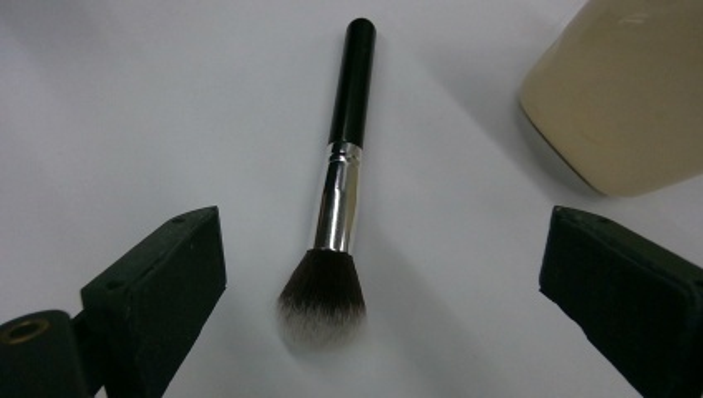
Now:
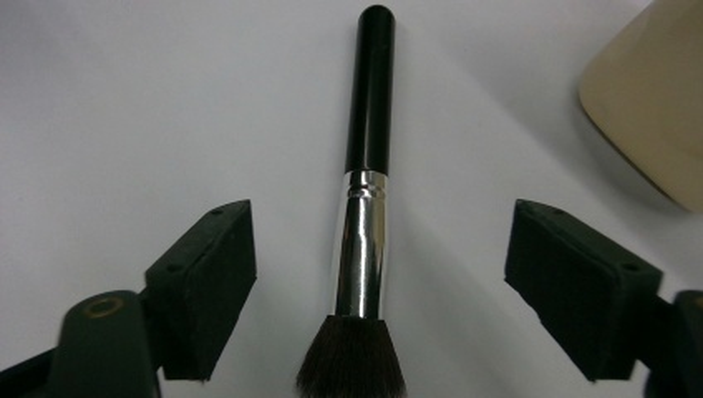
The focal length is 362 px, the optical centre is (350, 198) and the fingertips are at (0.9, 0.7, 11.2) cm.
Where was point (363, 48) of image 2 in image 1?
[349, 51]
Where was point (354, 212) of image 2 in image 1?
[333, 172]
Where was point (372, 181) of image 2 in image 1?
[349, 151]
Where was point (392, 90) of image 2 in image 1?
[369, 84]
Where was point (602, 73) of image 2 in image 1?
[534, 82]
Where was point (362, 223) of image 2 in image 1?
[338, 181]
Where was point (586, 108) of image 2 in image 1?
[526, 111]
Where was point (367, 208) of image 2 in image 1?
[342, 170]
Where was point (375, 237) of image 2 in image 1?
[347, 192]
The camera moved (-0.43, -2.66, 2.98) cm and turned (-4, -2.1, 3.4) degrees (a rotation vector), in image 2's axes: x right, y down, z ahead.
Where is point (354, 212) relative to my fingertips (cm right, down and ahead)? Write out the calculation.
Match in image 1: (333, 172)
Lens distortion: small
With the camera's turn undone = (333, 172) rotated by (4, 2.1, -3.4) degrees = (344, 147)
Disparity in y = 147 - 212 = -65 px
Pixels from centre = 147 - 198 = -51 px
Depth = (focal length * move down - pixels from centre * move ahead) / disparity = (362 * (-2.66) - (-51) * 2.98) / (-65) = (-962.92 - (-151.98)) / (-65) = -810.94 / (-65) = 12.5 cm
Right of the camera = (x - centre x) * depth / focal length = (354 - 350) * 12.5 / 362 = 0.1 cm
Down from the camera = (y - centre y) * depth / focal length = (212 - 198) * 12.5 / 362 = 0.5 cm
Offset = (right, down, depth) - fingertips = (0.1, 0.5, 12.5) - (0.9, 0.7, 11.2) = (-0.8, -0.2, 1.3) cm
Between the fingers? maybe
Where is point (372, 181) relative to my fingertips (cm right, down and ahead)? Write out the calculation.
Match in image 1: (349, 151)
Lens distortion: small
With the camera's turn undone = (349, 151) rotated by (4, 2.1, -3.4) degrees = (359, 125)
Disparity in y = 125 - 181 = -56 px
Pixels from centre = 125 - 198 = -73 px
Depth = (focal length * move down - pixels from centre * move ahead) / disparity = (362 * (-2.66) - (-73) * 2.98) / (-56) = (-962.92 - (-217.54)) / (-56) = -745.38 / (-56) = 13.3 cm
Right of the camera = (x - centre x) * depth / focal length = (372 - 350) * 13.3 / 362 = 0.8 cm
Down from the camera = (y - centre y) * depth / focal length = (181 - 198) * 13.3 / 362 = -0.6 cm
Offset = (right, down, depth) - fingertips = (0.8, -0.6, 13.3) - (0.9, 0.7, 11.2) = (-0.1, -1.3, 2.1) cm
Between the fingers? no
